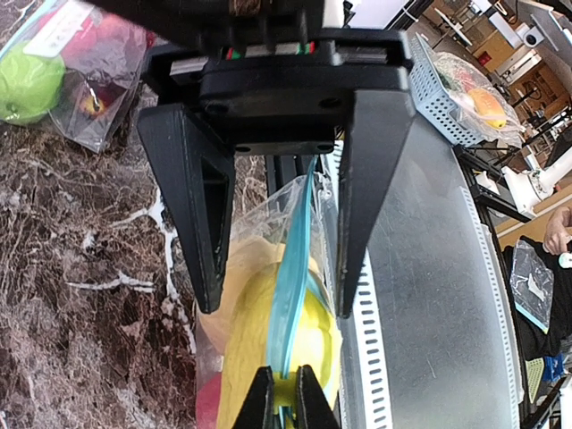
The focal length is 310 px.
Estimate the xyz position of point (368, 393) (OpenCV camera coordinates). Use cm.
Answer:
(9.2, 18.2, 26.9)

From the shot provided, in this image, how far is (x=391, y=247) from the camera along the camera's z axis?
0.377m

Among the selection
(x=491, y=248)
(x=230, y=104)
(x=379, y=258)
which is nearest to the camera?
(x=230, y=104)

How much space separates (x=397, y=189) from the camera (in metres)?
0.440

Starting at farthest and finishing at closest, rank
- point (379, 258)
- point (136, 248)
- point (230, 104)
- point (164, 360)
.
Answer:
point (379, 258), point (136, 248), point (164, 360), point (230, 104)

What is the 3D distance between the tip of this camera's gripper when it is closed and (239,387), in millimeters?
24

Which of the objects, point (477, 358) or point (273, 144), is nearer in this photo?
point (273, 144)

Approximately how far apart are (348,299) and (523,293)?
0.744 meters

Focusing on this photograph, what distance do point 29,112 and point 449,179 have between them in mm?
669

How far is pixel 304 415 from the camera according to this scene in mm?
64

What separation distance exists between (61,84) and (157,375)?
24.7cm

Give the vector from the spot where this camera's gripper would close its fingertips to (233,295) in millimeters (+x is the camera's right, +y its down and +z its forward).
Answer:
(-24, -16, 51)

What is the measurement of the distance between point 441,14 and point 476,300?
4.099 meters

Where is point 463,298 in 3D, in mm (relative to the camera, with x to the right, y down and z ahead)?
(293, 132, 414)

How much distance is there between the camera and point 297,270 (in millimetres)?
111

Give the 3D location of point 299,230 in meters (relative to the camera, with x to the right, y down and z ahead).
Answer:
(0.008, 0.005, 0.118)

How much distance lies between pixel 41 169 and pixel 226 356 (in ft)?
0.773

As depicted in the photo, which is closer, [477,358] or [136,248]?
[136,248]

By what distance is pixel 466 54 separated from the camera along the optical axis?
3.581 metres

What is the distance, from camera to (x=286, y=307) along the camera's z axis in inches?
4.10

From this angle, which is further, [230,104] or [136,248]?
[136,248]

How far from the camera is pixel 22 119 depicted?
0.631 feet

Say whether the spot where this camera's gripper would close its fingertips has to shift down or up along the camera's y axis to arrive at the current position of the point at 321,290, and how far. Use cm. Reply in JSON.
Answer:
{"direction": "up", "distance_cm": 2.4}

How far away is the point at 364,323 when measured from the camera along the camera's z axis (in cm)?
30.5

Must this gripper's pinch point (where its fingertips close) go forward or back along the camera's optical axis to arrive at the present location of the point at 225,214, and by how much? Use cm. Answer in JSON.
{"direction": "forward", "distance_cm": 4.5}

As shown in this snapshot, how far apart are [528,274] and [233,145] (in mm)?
816

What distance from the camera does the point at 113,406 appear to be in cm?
17.1
